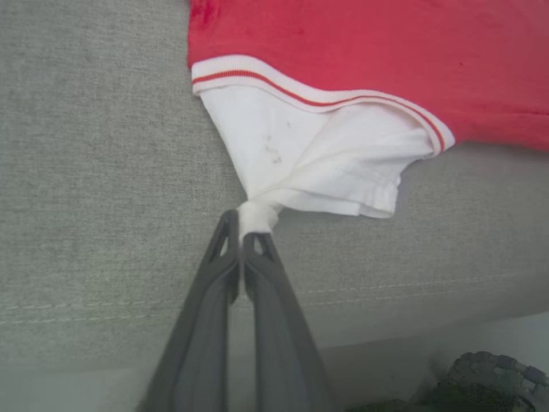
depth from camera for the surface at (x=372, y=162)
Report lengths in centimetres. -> ~15.3 centimetres
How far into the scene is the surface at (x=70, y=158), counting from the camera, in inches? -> ~4.8 inches
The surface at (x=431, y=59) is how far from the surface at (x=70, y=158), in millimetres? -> ~241 millimetres
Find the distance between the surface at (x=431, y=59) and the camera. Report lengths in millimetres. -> ~203 millimetres
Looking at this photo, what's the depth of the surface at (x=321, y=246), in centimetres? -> ~16.0 centimetres
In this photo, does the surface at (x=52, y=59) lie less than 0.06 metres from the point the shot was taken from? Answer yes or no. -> No
